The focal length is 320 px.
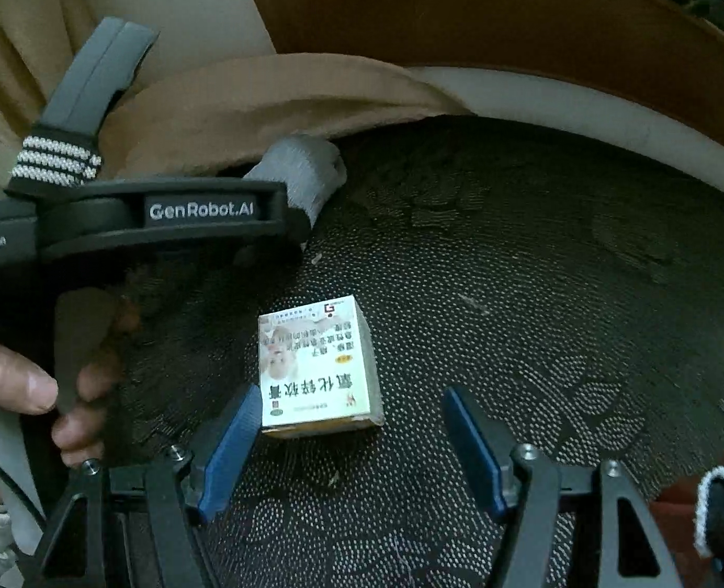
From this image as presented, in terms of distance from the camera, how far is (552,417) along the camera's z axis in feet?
0.420

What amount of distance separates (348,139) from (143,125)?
207 mm

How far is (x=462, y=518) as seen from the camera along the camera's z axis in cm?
11.6

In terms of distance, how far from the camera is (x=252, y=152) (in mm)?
241

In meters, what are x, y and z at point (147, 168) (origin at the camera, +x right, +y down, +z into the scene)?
(-0.199, -0.120, 0.235)

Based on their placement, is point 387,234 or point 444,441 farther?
point 387,234

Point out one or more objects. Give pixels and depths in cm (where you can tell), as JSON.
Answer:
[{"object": "container", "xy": [671, 512]}, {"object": "small printed box", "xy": [318, 366], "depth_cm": 12.2}]

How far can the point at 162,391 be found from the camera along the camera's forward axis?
0.594 feet

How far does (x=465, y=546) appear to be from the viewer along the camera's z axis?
0.109m

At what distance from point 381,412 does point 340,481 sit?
4.2 centimetres

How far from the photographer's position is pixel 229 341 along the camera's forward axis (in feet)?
0.615

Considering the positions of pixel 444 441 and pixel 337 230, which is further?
pixel 337 230

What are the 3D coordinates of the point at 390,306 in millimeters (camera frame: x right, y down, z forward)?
(15, 7, 174)

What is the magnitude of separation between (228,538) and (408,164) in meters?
0.271

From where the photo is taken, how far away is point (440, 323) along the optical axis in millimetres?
164

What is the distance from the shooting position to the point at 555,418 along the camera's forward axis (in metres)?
0.127

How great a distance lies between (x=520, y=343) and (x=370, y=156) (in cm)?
17.3

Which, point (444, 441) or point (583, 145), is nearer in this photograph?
point (444, 441)
